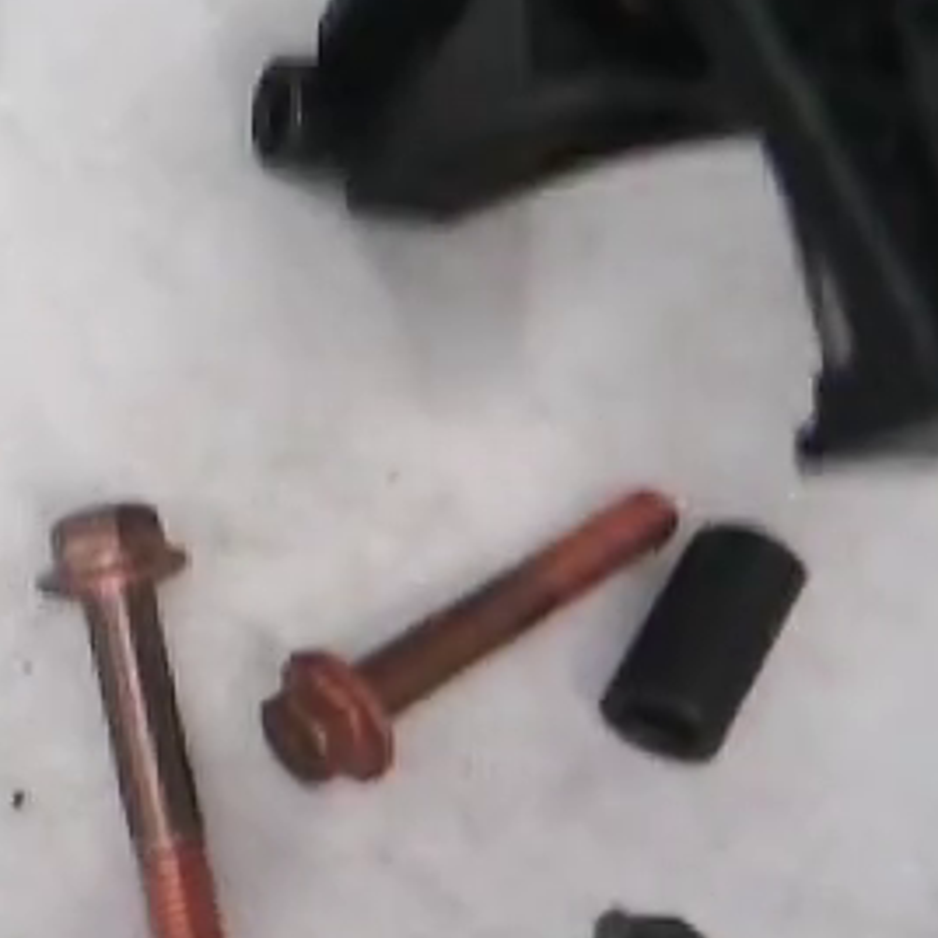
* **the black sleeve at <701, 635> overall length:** 0.033 meters
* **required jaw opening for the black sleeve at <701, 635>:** 0.017 meters
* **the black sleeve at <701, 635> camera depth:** 0.228 meters
